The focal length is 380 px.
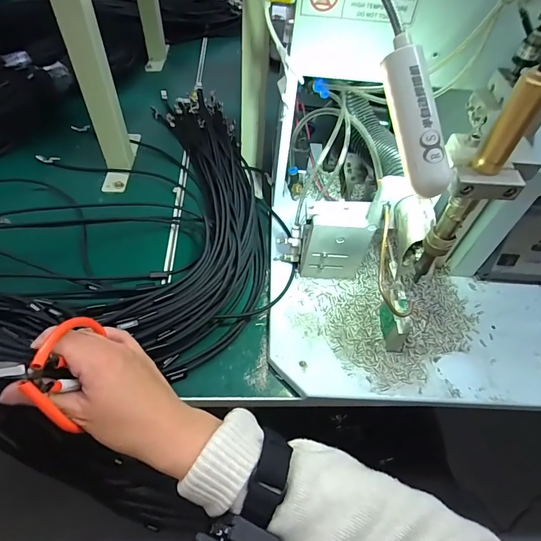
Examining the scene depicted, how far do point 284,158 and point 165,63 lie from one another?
0.465 metres

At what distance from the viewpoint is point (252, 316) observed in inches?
16.07

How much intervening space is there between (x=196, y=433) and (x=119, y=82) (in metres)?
0.638

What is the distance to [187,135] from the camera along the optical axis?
588mm

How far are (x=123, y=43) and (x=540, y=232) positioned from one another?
726 mm

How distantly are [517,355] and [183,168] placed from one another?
473 millimetres

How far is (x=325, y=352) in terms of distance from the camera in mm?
375

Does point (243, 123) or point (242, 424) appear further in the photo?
point (243, 123)

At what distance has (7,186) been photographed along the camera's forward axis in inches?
21.19

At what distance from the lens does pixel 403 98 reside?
0.698ft

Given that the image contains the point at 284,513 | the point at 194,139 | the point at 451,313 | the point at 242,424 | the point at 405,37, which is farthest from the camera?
the point at 194,139

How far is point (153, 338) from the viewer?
35.8 cm

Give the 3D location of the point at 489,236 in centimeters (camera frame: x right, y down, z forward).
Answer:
(23.4, -3.7, 41.1)

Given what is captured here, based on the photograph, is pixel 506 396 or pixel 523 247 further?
pixel 523 247

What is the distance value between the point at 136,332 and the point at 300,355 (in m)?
0.156

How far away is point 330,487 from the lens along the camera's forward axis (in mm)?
257

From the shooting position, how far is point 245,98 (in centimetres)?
46.0

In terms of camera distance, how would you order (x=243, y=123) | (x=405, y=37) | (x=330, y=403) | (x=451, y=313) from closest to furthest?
(x=405, y=37), (x=330, y=403), (x=451, y=313), (x=243, y=123)

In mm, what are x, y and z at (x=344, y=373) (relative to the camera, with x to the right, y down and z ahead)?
(70, 97, 363)

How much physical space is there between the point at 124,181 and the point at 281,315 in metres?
0.299

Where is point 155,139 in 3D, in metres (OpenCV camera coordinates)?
(-0.176, -0.201, 0.591)

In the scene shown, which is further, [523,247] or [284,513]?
[523,247]

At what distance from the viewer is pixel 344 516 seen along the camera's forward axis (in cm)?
24.6
